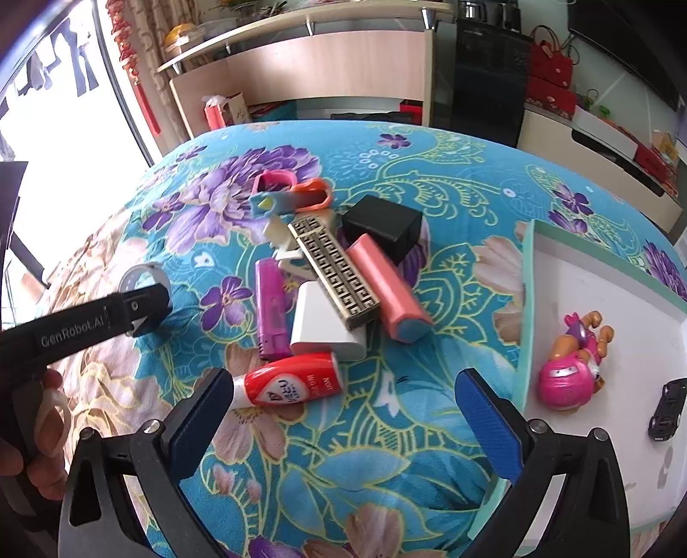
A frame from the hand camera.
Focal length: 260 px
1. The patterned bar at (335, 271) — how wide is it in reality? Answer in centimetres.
2.1
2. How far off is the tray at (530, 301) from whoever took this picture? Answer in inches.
5.2
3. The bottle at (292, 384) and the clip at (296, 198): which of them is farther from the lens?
clip
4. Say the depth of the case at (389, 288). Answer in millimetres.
138
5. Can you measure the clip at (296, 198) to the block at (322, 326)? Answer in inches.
4.2
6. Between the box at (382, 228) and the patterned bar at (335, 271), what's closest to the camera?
patterned bar
